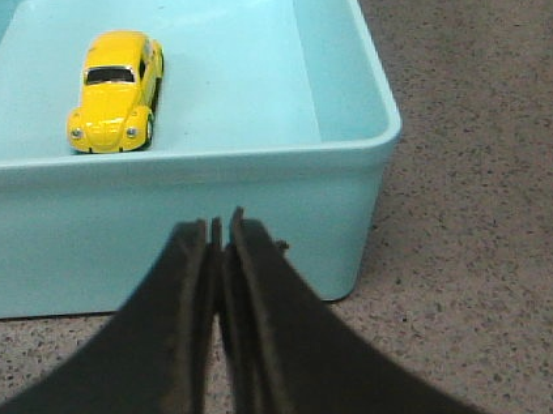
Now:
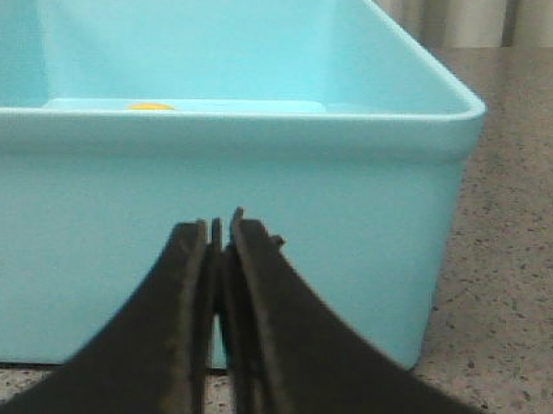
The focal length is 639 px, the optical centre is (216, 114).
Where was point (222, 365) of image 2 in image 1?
hidden
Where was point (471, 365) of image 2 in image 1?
[398, 281]
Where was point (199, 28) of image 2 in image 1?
out of view
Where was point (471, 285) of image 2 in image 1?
[407, 198]
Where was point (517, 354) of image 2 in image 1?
[436, 267]
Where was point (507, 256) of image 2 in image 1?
[442, 164]
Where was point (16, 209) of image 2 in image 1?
[13, 229]
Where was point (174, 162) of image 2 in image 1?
[139, 190]
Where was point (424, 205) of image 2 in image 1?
[351, 200]
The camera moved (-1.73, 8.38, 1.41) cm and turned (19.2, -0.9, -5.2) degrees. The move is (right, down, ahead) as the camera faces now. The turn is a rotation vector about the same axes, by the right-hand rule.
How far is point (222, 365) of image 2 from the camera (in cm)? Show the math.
In image 1: hidden, so can't triangulate
Depth ≈ 23.7 cm
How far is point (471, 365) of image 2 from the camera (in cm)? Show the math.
In image 1: (398, 281)
Lens distortion: small
Corrected for the turn = (398, 281) rotated by (-19.2, 0.9, 5.2) degrees = (411, 565)
Disparity in y = 565 − 365 = 200 px
Pixels from centre = 565 − 114 = 451 px
Depth = (focal length × move down − pixels from centre × move ahead) / disparity = (639 × 8.38 − 451 × 1.41) / 200 = (5354.82 − 635.91) / 200 = 4718.91 / 200 = 23.6 cm
